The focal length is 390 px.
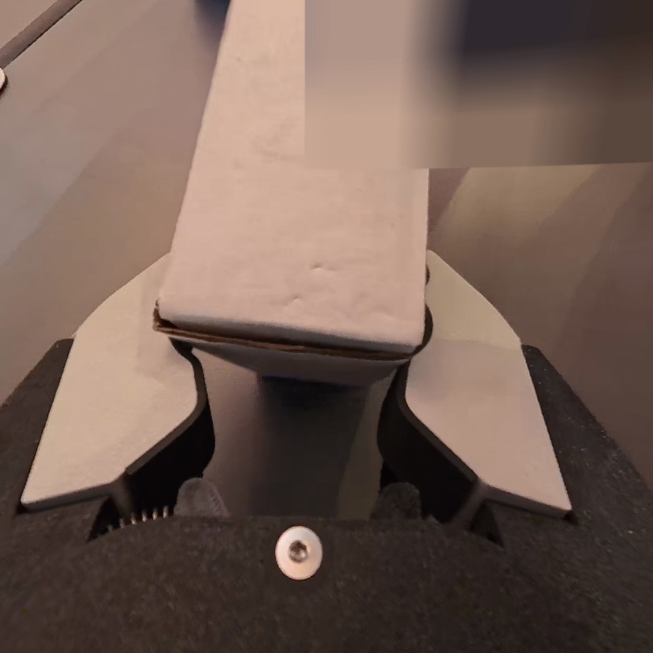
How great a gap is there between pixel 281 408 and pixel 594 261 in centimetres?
16.7

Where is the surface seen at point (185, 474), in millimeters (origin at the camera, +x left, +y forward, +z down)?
(26, 74, 26)

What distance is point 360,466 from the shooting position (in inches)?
6.49

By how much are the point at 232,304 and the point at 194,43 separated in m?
0.31

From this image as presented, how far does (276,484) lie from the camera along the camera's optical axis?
0.16 metres

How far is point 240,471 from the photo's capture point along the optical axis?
16.5 cm

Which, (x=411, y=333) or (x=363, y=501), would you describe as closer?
(x=411, y=333)

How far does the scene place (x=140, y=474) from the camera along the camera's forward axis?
6.4cm

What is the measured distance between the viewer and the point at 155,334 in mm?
88

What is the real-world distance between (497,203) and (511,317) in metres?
0.07

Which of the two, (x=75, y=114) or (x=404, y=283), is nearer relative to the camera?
(x=404, y=283)

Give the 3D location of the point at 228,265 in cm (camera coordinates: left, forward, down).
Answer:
(2.0, 7.6, -1.2)

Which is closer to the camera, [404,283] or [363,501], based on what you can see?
[404,283]

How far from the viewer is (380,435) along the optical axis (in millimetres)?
87

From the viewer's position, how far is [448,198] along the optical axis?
0.21 meters

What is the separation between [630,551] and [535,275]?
0.517 ft

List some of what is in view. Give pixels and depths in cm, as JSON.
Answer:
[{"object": "long white cardboard mailer box", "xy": [292, 217], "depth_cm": 7.8}]

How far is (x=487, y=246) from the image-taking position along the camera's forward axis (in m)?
0.20
